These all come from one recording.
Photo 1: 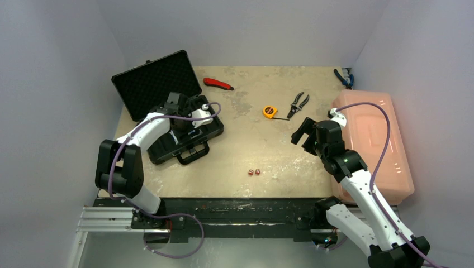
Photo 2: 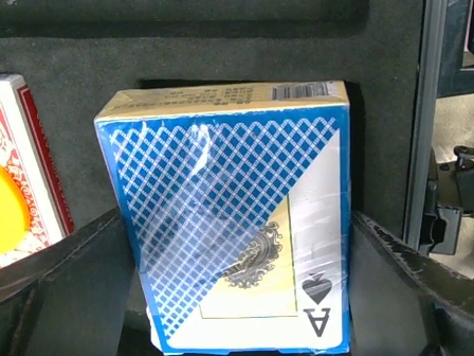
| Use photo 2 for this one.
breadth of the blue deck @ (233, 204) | 6.3 cm |
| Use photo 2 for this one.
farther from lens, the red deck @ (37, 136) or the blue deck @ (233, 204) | The red deck |
